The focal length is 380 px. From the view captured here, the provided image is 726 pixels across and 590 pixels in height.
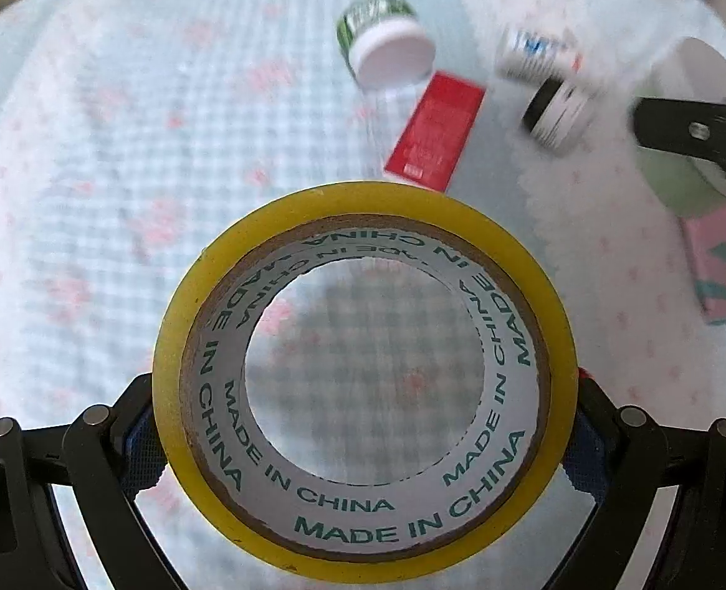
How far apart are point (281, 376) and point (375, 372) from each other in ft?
0.200

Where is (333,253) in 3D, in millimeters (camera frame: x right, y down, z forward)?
(-7, -10, 95)

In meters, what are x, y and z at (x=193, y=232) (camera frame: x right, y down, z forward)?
(-0.128, -0.044, 0.267)

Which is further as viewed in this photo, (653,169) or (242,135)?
(242,135)

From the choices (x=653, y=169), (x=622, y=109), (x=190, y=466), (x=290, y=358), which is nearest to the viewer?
(x=190, y=466)

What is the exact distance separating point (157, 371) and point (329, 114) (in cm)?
27.1

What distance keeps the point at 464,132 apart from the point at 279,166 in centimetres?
14.3

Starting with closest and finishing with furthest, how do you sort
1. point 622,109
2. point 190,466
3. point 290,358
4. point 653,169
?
point 190,466
point 653,169
point 290,358
point 622,109

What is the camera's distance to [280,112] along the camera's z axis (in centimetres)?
29.1

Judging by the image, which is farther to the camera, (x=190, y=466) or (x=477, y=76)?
(x=477, y=76)

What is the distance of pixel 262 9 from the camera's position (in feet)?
1.063

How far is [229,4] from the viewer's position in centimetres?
32.8

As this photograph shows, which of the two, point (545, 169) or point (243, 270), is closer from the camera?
point (243, 270)

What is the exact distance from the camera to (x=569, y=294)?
0.846 feet

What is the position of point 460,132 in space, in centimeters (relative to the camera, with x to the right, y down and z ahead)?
(7.2, -11.6, 25.4)

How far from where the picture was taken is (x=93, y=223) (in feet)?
0.875

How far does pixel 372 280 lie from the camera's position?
26.0 cm

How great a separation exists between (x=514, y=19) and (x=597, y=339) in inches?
13.63

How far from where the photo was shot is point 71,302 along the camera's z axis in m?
0.250

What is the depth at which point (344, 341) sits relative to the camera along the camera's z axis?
250 millimetres

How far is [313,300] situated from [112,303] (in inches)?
6.30

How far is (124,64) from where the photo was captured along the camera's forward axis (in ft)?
1.015

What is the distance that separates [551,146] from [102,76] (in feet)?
1.562
